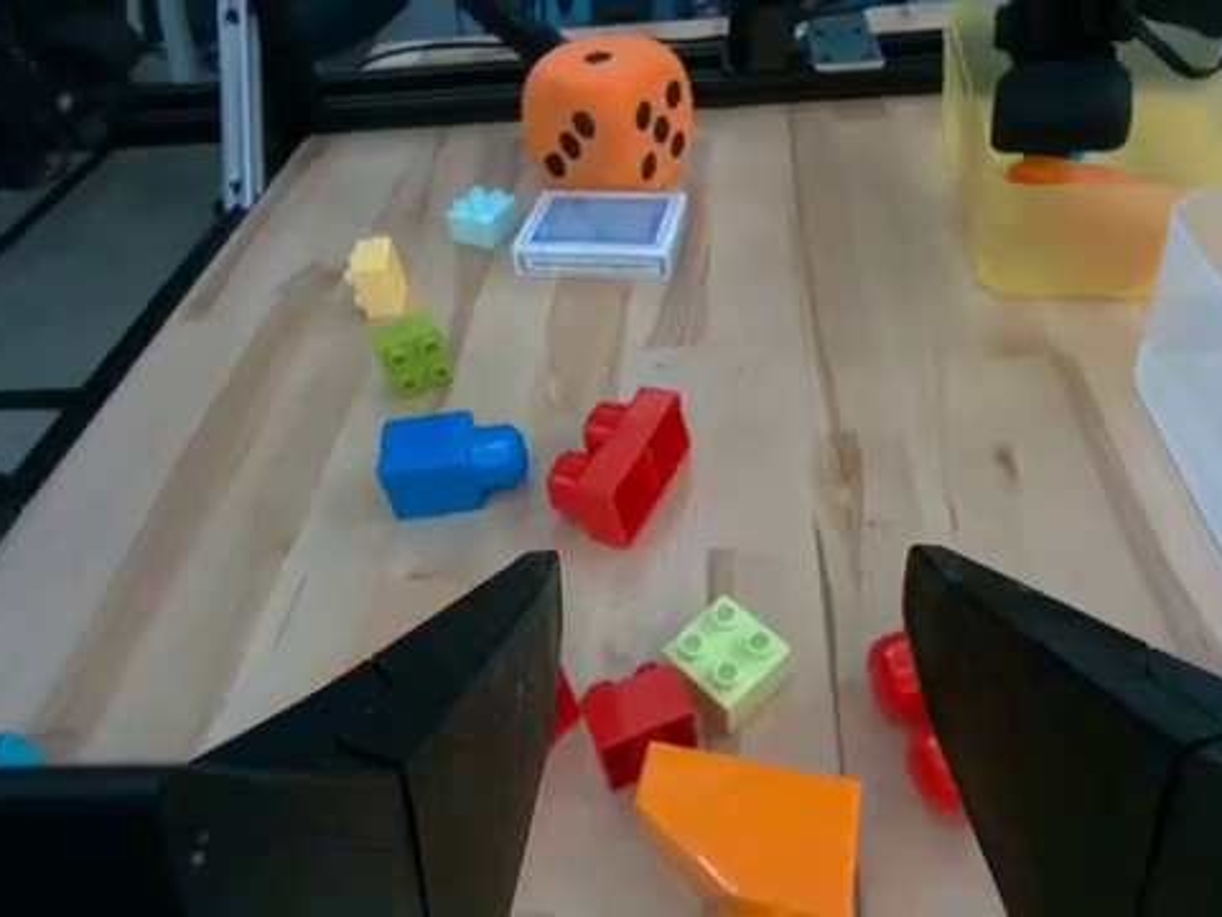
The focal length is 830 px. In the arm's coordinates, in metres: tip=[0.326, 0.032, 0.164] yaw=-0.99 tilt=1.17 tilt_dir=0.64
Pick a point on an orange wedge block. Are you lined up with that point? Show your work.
Orange wedge block: pixel (749, 829)
Where the gripper would land if lowered vertically: below the picture
Error right in the picture ≈ -0.008 m
Error up in the picture ≈ 0.027 m
Picture right, in the arm's axes = (cos(yaw), sin(yaw)) = (cos(-0.99), sin(-0.99)) = (0.549, -0.836)
Picture up, in the arm's axes = (-sin(yaw), cos(yaw)) = (0.836, 0.549)
Move = error right × picture right + error up × picture up = -0.008 × (0.549, -0.836) + 0.027 × (0.836, 0.549) = (0.018, 0.022) m
Goal = tip + move = (0.326, 0.032) + (0.018, 0.022) = (0.344, 0.054) m
Length of the move = √(0.018² + 0.022²) = 0.028 m
Lined up (within 0.02 m)? 0.028 ≥ 0.02, so no
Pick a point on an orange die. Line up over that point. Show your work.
Orange die: pixel (607, 110)
Where the gripper would land if lowered vertically: below the picture
Error right in the picture ≈ -0.062 m
Error up in the picture ≈ 0.423 m
Picture right, in the arm's axes = (cos(yaw), sin(yaw)) = (cos(-0.99), sin(-0.99)) = (0.549, -0.836)
Picture up, in the arm's axes = (-sin(yaw), cos(yaw)) = (0.836, 0.549)
Move = error right × picture right + error up × picture up = -0.062 × (0.549, -0.836) + 0.423 × (0.836, 0.549) = (0.320, 0.284) m
Goal = tip + move = (0.326, 0.032) + (0.320, 0.284) = (0.646, 0.316) m
Length of the move = √(0.320² + 0.284²) = 0.428 m
Lined up already (within 0.02 m)? 0.428 ≥ 0.02, so no
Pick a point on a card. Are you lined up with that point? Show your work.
Card: pixel (602, 233)
Where the gripper would land if lowered vertically: below the picture
Error right in the picture ≈ -0.071 m
Error up in the picture ≈ 0.369 m
Picture right, in the arm's axes = (cos(yaw), sin(yaw)) = (cos(-0.99), sin(-0.99)) = (0.549, -0.836)
Picture up, in the arm's axes = (-sin(yaw), cos(yaw)) = (0.836, 0.549)
Move = error right × picture right + error up × picture up = -0.071 × (0.549, -0.836) + 0.369 × (0.836, 0.549) = (0.270, 0.262) m
Goal = tip + move = (0.326, 0.032) + (0.270, 0.262) = (0.596, 0.294) m
Length of the move = √(0.270² + 0.262²) = 0.376 m
Lined up (within 0.02 m)? 0.376 ≥ 0.02, so no
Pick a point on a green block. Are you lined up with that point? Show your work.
Green block: pixel (726, 645)
Where the gripper would land if lowered vertically: below the picture
Error right in the picture ≈ -0.013 m
Error up in the picture ≈ 0.092 m
Picture right, in the arm's axes = (cos(yaw), sin(yaw)) = (cos(-0.99), sin(-0.99)) = (0.549, -0.836)
Picture up, in the arm's axes = (-sin(yaw), cos(yaw)) = (0.836, 0.549)
Move = error right × picture right + error up × picture up = -0.013 × (0.549, -0.836) + 0.092 × (0.836, 0.549) = (0.070, 0.061) m
Goal = tip + move = (0.326, 0.032) + (0.070, 0.061) = (0.396, 0.093) m
Length of the move = √(0.070² + 0.061²) = 0.093 m
Lined up (within 0.02 m)? 0.093 ≥ 0.02, so no
